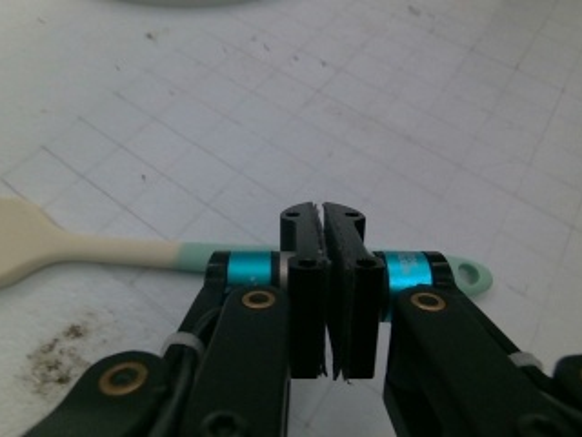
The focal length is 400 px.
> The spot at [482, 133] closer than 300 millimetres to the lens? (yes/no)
Yes
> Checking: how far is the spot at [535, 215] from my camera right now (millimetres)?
158 millimetres
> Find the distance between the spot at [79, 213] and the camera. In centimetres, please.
14.2 centimetres
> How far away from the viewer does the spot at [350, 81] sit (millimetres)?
189 millimetres
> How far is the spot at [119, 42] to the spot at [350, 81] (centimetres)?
11.5 centimetres
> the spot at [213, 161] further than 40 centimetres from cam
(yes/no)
No
